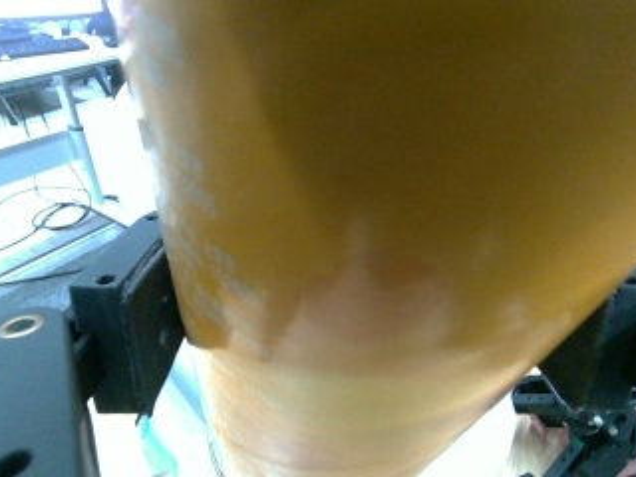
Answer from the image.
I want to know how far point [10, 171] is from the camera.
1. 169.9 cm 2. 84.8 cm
1. 169.9 cm
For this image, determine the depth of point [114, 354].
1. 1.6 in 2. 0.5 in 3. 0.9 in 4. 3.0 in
4. 3.0 in
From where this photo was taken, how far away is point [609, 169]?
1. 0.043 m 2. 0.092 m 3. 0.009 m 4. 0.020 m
1. 0.043 m
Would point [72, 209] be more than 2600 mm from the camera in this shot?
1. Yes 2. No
2. No
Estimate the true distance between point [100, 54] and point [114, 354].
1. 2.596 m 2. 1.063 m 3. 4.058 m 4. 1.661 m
4. 1.661 m
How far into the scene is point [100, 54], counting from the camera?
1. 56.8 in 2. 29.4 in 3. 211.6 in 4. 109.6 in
1. 56.8 in
